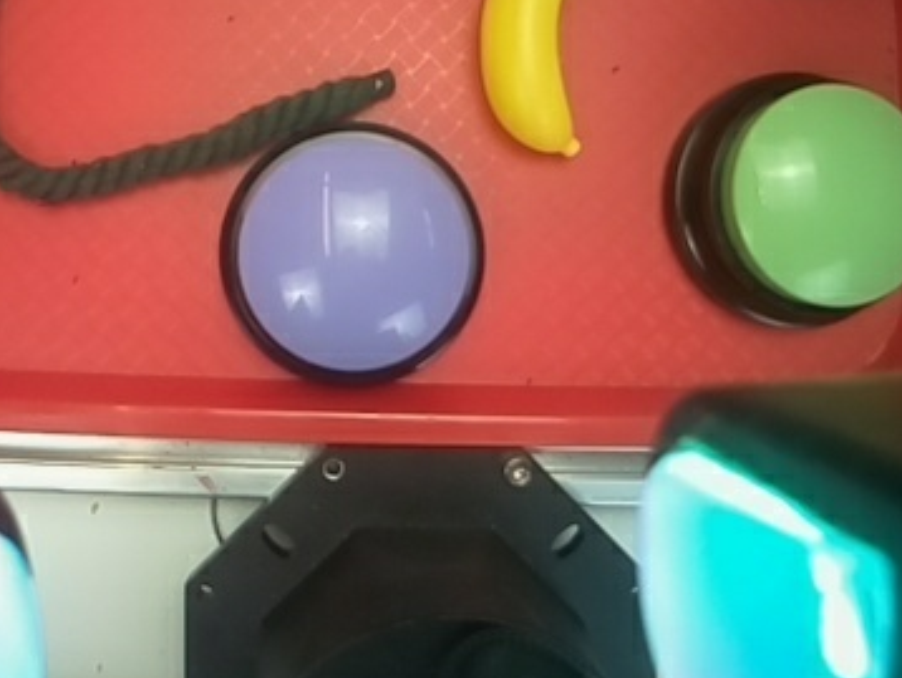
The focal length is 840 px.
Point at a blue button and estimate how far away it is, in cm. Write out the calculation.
Position in the image: (353, 245)
Opposite edges: (222, 254), (479, 254)
Apparent size = 479 - 222 = 257 px
Actual size ≈ 8.0 cm
Distance from the camera = focal length · actual size / apparent size = 840 · 8.0 / 257 = 26.1 cm
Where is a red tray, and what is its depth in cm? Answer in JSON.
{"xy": [139, 361], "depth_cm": 28.2}
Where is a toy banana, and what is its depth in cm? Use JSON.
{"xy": [545, 18], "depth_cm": 26.8}
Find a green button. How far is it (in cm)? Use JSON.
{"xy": [827, 192], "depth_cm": 25.3}
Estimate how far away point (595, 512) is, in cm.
28.4
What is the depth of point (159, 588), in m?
0.28
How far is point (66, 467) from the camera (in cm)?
28.2
